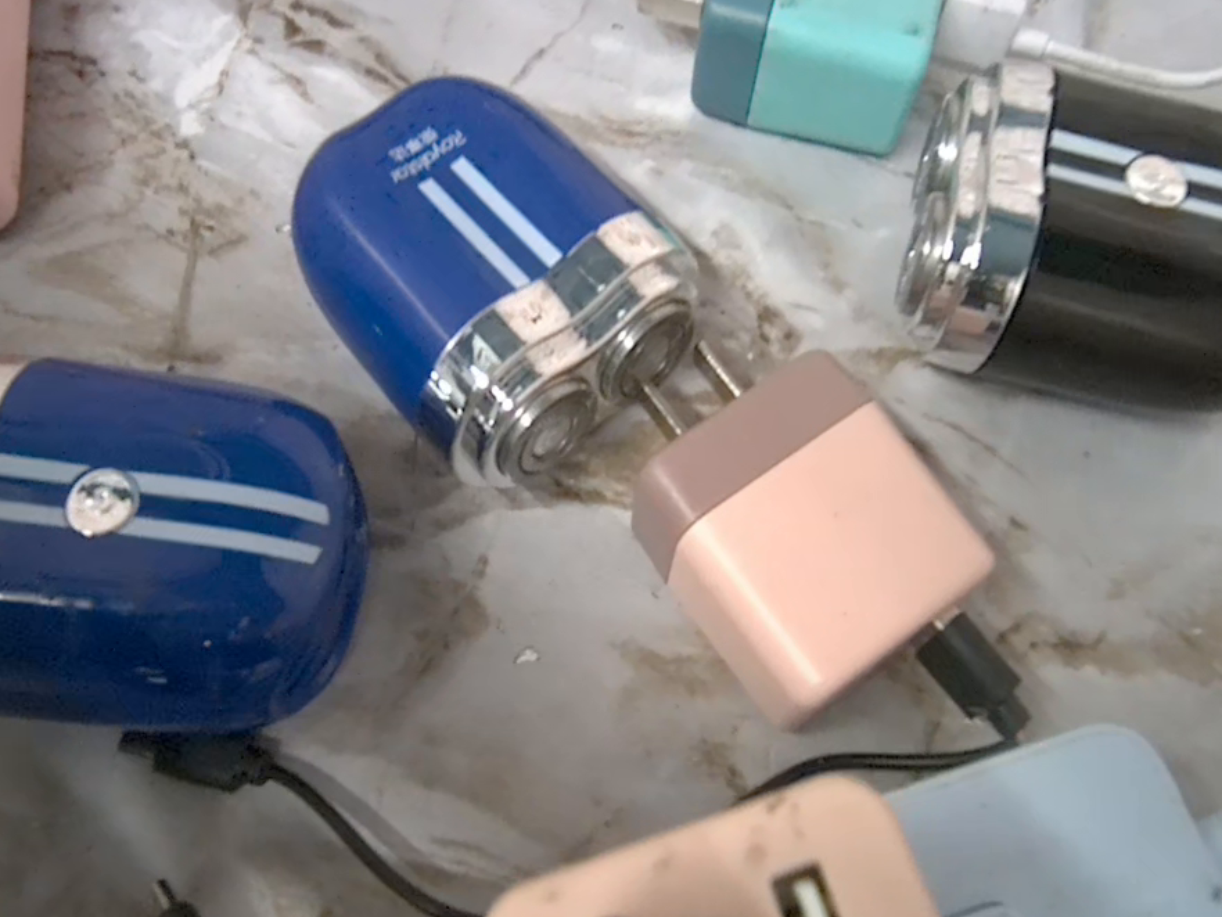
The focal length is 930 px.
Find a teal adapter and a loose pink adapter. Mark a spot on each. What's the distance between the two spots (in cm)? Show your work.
Teal adapter: pixel (836, 14), depth ≈ 18.2 cm
Loose pink adapter: pixel (819, 533), depth ≈ 14.5 cm
Difference in the image plane ≈ 9.8 cm
Depth difference = 18.2 − 14.5 = 3.7 cm
Total distance = √(difference in the image plane² + depth difference²) = √(9.8² + 3.7²) = 10.5 cm
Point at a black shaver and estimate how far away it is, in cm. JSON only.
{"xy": [1138, 245], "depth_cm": 15.8}
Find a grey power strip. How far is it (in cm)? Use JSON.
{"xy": [1078, 907], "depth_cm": 12.3}
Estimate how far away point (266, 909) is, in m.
0.15
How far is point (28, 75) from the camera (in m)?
0.21
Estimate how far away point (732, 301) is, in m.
0.19
